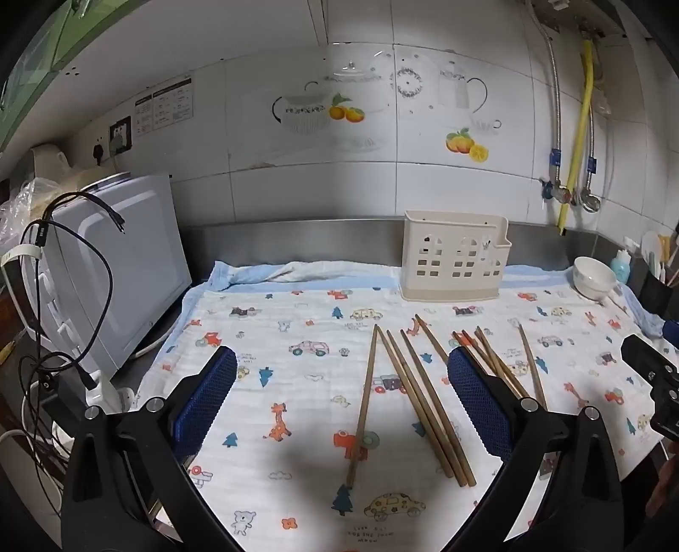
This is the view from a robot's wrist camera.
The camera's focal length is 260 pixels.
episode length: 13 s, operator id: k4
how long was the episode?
13 s
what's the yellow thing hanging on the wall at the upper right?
a yellow hose or tube
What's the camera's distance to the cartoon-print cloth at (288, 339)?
Its depth is about 362 mm.
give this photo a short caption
wooden chopsticks on a kitchen counter
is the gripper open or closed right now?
it's open, with a wide gap between the two fingers.
